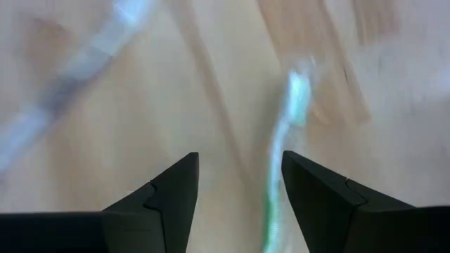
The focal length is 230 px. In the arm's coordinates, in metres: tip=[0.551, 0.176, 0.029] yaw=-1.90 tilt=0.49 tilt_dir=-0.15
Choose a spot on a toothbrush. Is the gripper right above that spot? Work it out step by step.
Toothbrush: at (33, 120)
Spot straight below the gripper: (245, 161)
Offset right in the picture ~ -0.136 m
Offset up in the picture ~ 0.025 m
Picture right, in the arm's axes = (cos(yaw), sin(yaw)) = (cos(-1.90), sin(-1.90)) = (-0.323, -0.946)
Picture up, in the arm's axes = (-sin(yaw), cos(yaw)) = (0.946, -0.323)
Move = offset right * picture right + offset up * picture up = -0.136 * (-0.323, -0.946) + 0.025 * (0.946, -0.323) = (0.068, 0.121) m
Target = tip + move = (0.551, 0.176) + (0.068, 0.121) = (0.619, 0.297) m
Length of the move = sqrt(0.068**2 + 0.121**2) = 0.139 m
Lined up (within 0.02 m)? 0.139 >= 0.02, so no
